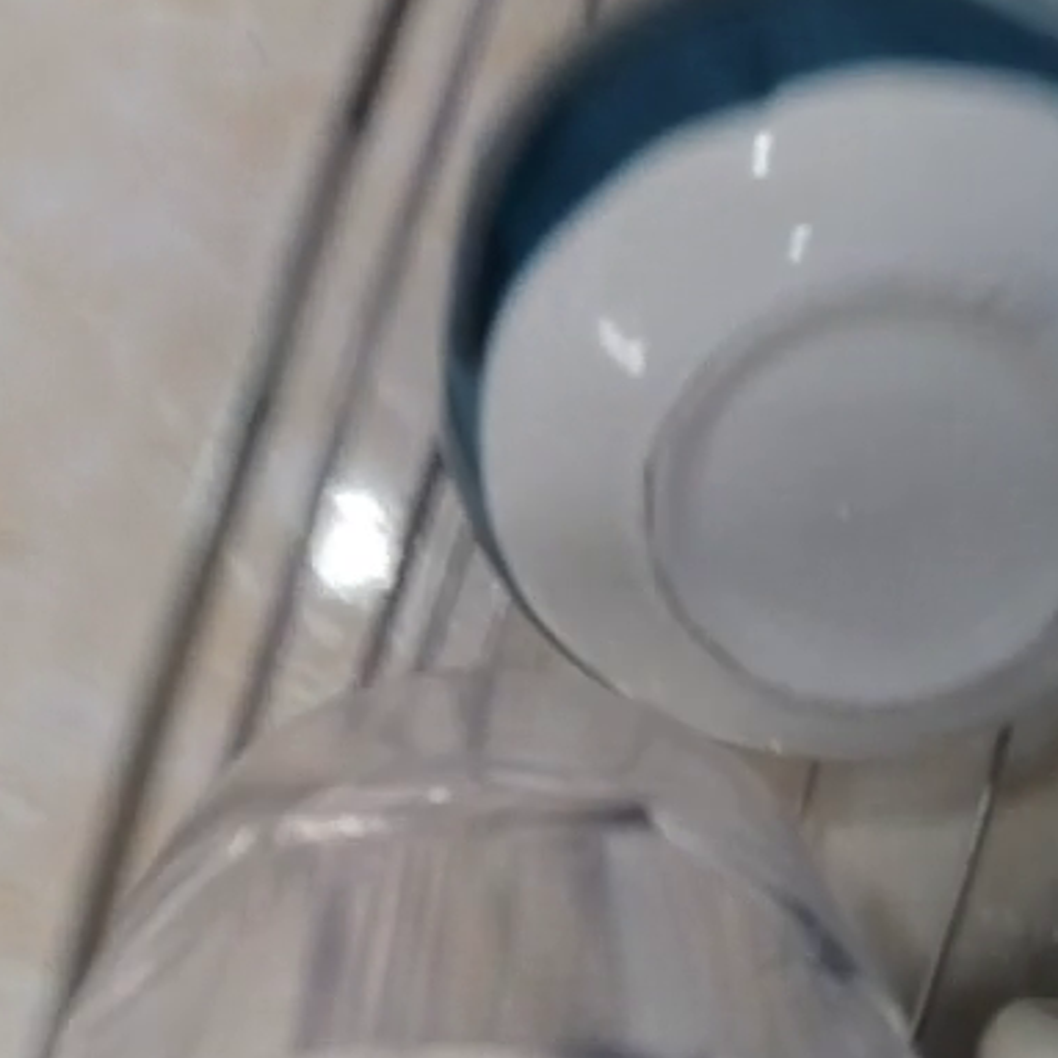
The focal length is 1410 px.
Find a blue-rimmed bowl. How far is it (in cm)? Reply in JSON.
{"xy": [843, 354], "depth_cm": 15.0}
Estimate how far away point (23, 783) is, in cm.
27.5
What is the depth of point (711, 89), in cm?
15.0
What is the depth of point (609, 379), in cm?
15.9
